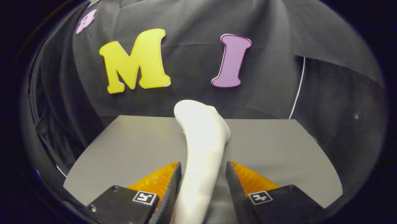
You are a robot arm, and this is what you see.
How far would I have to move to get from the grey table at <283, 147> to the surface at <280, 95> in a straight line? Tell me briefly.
approx 19.5 inches

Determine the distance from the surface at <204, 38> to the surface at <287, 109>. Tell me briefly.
approx 23.4 inches

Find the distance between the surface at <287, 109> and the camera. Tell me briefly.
About 22.0 inches from the camera.

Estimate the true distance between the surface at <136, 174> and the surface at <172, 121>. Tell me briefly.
~6.1 inches

